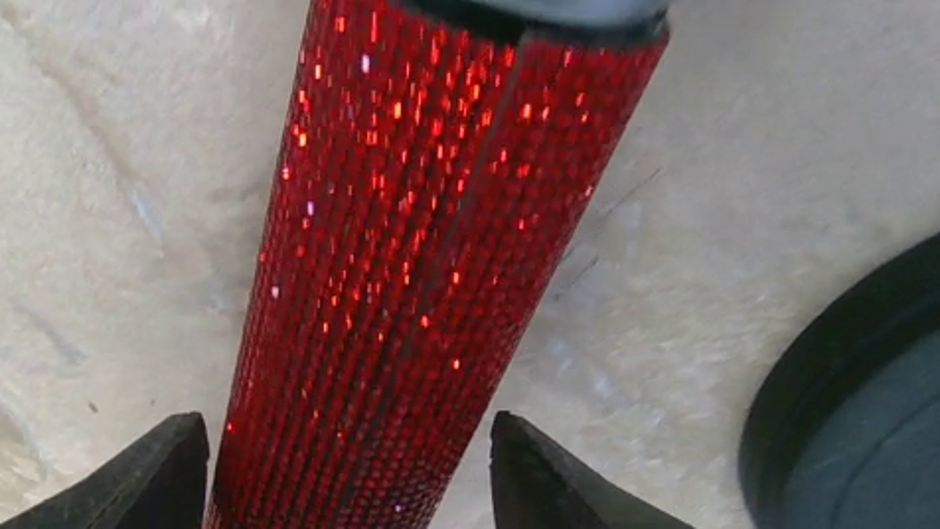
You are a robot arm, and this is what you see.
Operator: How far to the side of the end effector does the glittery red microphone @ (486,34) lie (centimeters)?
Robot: right 1.5
